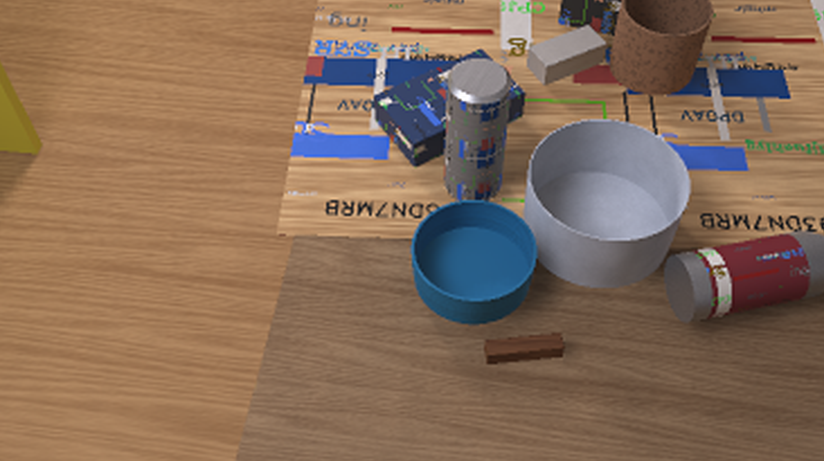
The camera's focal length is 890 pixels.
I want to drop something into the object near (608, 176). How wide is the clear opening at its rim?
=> 5 inches
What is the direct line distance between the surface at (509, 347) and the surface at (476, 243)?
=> 4 inches
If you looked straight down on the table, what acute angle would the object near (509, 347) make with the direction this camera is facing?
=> 85°
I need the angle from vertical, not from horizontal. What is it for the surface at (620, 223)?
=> 90°
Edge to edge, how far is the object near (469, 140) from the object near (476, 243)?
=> 1 inch
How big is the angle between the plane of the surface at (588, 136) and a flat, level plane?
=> 90°
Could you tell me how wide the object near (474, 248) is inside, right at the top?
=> 4 inches
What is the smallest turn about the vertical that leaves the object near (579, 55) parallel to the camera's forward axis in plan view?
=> 63°
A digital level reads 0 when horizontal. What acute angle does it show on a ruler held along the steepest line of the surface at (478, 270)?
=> 0°
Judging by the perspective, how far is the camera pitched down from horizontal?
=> 52°
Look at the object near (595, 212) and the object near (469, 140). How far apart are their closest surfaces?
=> 1 inch
